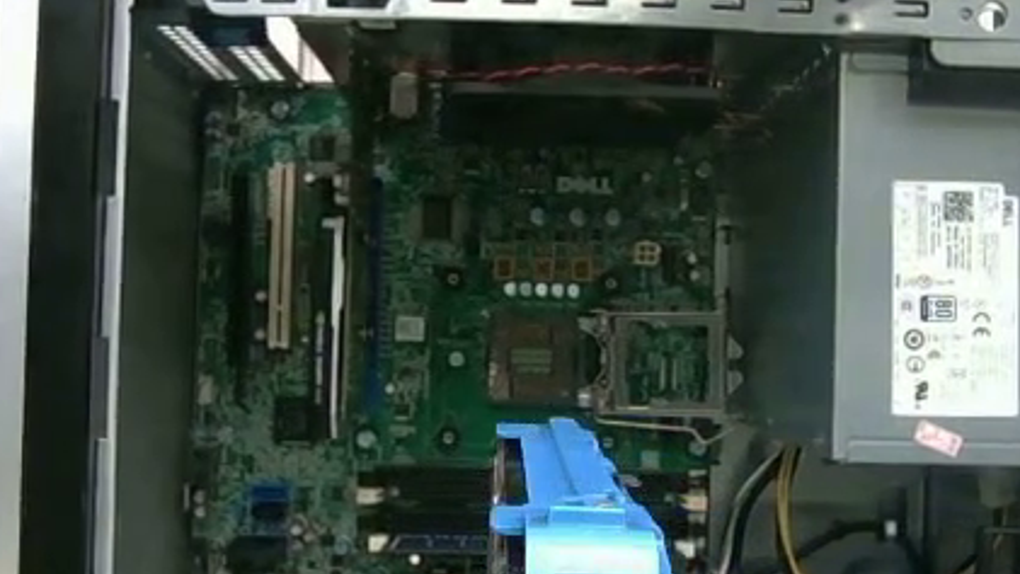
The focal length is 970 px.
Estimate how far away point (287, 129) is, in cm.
45.5
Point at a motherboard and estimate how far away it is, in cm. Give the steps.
Location: (415, 284)
Opposite edges: (200, 333), (728, 352)
Size in the image = √((728 - 200)² + (352 - 333)²) = 528 px
Real size ≈ 24.4 cm
Distance = focal length · real size / size in the image = 970 · 24.4 / 528 = 44.8 cm
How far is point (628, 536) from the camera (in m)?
0.134
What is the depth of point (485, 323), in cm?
45.4
